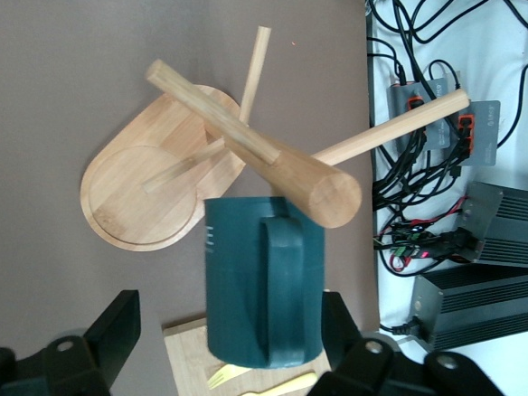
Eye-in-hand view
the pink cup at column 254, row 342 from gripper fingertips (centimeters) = No pink cup visible
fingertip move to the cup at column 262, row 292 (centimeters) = right: 2, then up: 0, then forward: 2
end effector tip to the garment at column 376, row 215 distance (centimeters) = Not found
